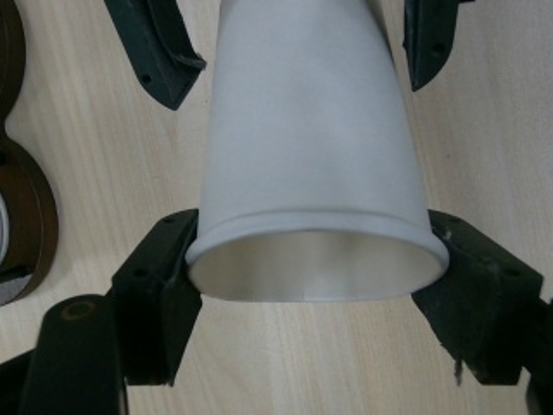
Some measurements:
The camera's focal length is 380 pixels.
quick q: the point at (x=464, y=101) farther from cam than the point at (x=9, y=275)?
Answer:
Nope
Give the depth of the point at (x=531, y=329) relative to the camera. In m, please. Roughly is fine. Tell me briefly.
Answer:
Roughly 0.06 metres from the viewpoint.
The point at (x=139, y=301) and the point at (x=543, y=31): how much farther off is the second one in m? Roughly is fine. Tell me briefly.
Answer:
Close to 0.09 metres.
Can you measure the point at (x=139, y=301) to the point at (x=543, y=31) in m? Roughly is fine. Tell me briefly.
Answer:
About 0.18 metres, straight-line.
